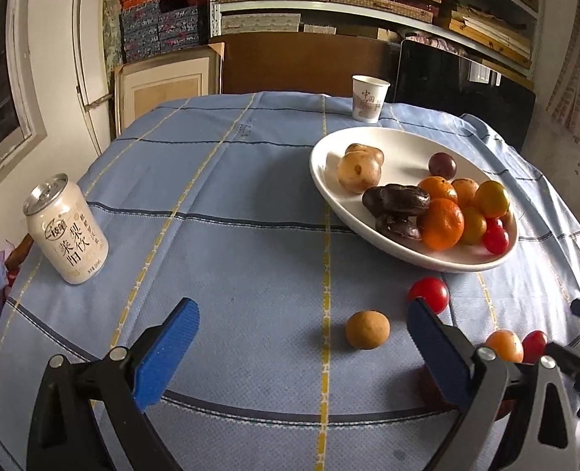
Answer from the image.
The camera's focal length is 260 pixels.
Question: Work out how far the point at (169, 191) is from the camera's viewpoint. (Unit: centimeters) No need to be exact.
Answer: 27 centimeters.

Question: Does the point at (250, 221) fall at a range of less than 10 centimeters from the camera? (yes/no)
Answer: No.

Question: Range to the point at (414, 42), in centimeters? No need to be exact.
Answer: 82 centimeters.

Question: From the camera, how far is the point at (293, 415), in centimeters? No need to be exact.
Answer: 13 centimeters.

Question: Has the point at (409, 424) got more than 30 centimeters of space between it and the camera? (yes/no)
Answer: No.

